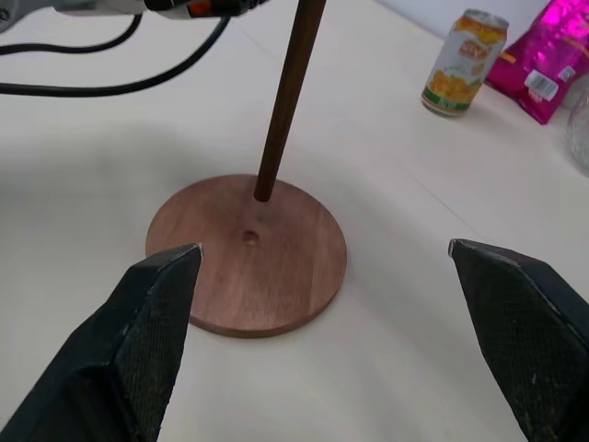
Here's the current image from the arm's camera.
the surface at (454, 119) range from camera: 47.0 cm
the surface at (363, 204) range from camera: 31.9 cm
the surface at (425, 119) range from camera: 45.7 cm
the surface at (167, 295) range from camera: 7.6 cm
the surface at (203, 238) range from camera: 25.0 cm
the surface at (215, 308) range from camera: 21.7 cm
